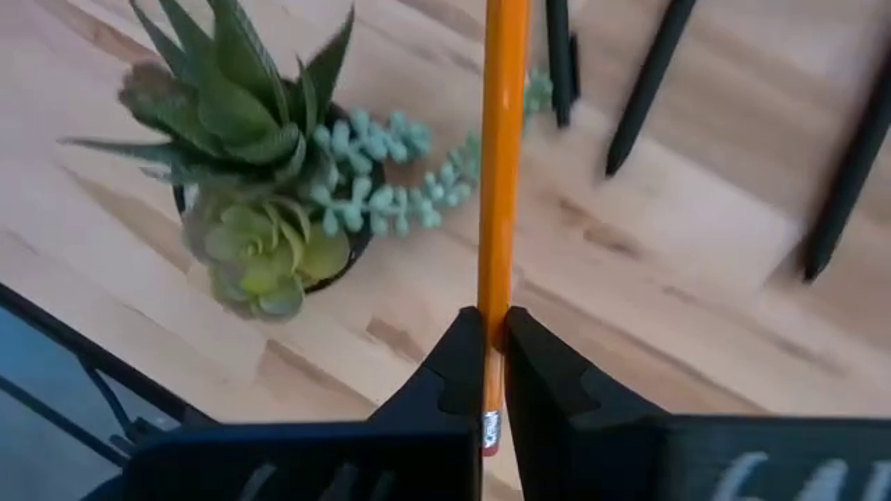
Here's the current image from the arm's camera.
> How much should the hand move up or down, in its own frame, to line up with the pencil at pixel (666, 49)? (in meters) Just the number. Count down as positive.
-0.069
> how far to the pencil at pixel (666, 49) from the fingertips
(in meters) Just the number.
0.161
